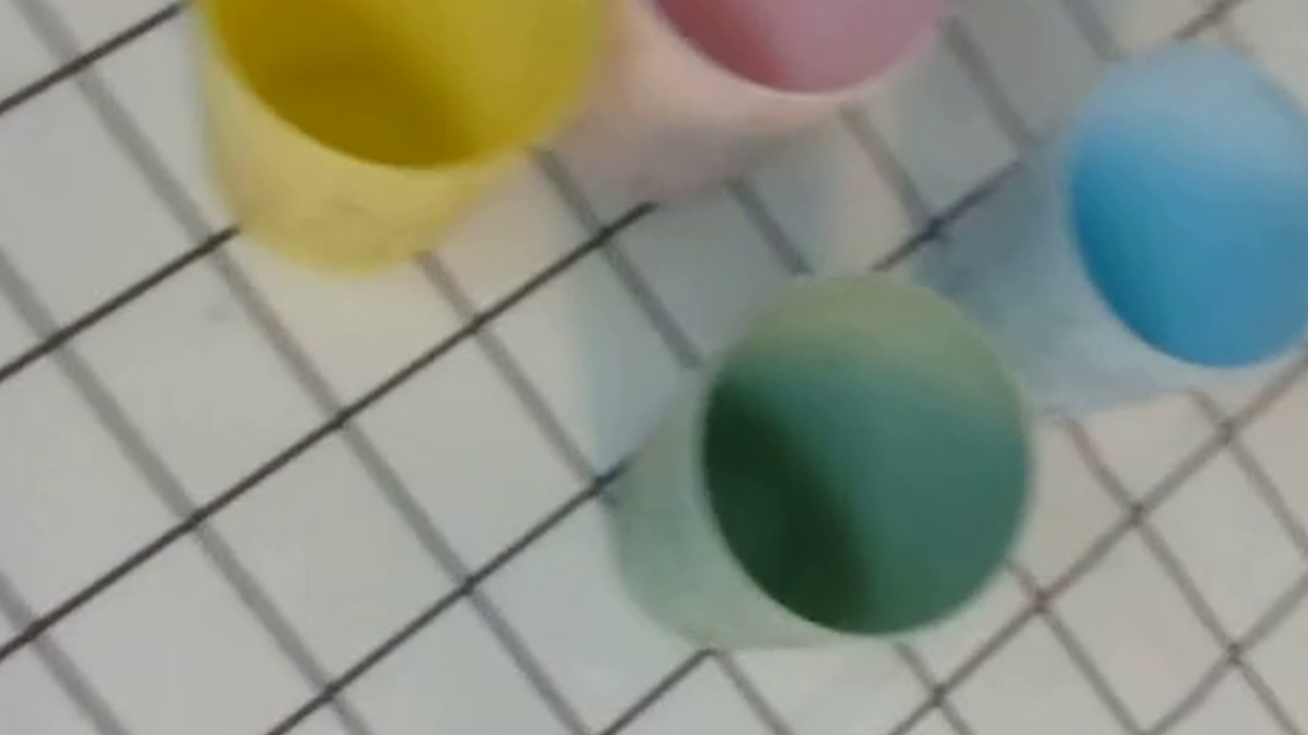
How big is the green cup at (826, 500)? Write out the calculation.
Physical size ≈ 9.1 cm
Edges: (696, 639), (984, 333)
Apparent size = √((984 − 696)² + (639 − 333)²) = 420 px
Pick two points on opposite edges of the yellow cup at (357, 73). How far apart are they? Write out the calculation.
Physical size ≈ 7.2 cm
Edges: (205, 73), (591, 73)
Apparent size = 591 − 205 = 386 px
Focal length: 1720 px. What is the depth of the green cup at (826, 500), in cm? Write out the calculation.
Depth = focal length × physical size / apparent size = 1720 × 9.1 / 420 = 37.3 cm
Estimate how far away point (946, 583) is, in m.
0.363
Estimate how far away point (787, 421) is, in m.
0.406
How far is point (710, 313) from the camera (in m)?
0.430
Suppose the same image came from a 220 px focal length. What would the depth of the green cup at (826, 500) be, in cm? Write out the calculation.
Depth = focal length × physical size / apparent size = 220 × 9.1 / 420 = 4.8 cm
